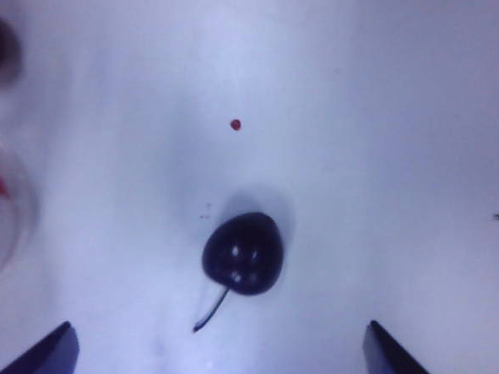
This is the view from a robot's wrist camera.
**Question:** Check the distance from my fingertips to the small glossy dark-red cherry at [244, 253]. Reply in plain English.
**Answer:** approx 43 mm

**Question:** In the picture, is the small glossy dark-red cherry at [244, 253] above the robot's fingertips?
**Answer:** yes

